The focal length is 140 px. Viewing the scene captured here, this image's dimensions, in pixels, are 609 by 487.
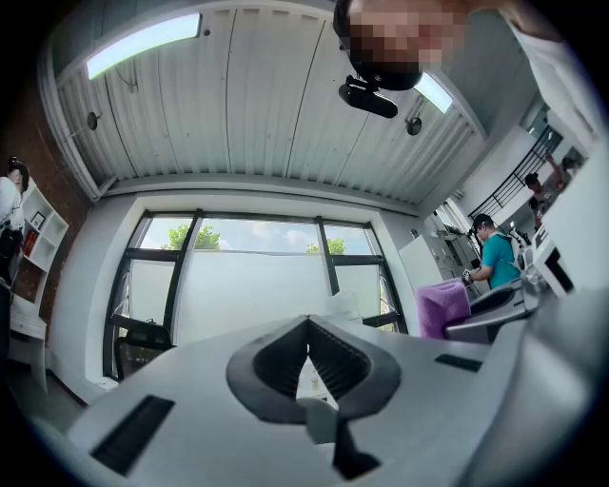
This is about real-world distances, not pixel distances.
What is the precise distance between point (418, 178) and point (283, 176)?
2148mm

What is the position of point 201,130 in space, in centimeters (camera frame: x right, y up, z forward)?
(-110.2, 122.0, 110.0)

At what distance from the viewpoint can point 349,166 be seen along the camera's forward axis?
5.625 ft

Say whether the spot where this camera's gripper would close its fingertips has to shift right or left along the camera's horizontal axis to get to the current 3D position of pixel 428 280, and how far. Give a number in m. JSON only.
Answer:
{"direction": "right", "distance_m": 1.318}

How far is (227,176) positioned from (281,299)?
158.7 centimetres

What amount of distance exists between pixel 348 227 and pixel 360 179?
0.759m

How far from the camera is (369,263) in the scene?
185.7cm

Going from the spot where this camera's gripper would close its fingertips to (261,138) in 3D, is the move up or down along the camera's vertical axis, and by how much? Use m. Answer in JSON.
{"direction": "up", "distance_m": 1.208}

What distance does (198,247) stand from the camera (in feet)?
4.876

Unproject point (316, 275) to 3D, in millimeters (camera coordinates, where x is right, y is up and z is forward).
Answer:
(142, -361, 1624)

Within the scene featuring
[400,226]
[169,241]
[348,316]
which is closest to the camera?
[348,316]

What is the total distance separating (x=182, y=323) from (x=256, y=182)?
174.7cm

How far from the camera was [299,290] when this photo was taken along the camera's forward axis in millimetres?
1491

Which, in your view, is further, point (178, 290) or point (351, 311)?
point (178, 290)

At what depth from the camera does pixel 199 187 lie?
1493mm

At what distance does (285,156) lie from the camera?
1.547 m

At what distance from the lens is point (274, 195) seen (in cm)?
171.6

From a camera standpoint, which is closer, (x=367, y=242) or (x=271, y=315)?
(x=271, y=315)

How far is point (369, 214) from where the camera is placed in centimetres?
209.2

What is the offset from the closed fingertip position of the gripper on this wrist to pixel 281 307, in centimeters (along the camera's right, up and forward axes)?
(-23.7, -58.7, 125.0)

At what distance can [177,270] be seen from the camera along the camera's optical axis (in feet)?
3.968

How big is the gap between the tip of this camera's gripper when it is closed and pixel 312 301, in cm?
146.0

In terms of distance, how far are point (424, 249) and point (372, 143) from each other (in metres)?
1.386

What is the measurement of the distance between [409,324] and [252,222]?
93.01 inches

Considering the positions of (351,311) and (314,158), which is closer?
(351,311)

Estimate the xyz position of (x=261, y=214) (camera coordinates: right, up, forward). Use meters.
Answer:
(-0.585, 0.406, 1.895)

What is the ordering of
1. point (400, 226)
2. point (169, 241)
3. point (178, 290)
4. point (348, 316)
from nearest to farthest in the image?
point (348, 316), point (178, 290), point (169, 241), point (400, 226)
